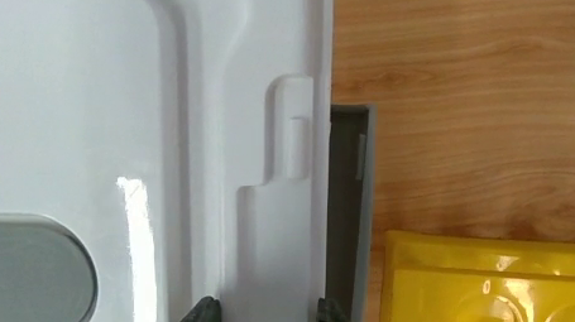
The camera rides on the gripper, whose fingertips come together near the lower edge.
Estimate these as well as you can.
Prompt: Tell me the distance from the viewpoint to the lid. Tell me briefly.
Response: I'd estimate 153 mm.

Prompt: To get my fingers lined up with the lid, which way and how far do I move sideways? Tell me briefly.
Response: That's 64 mm left.

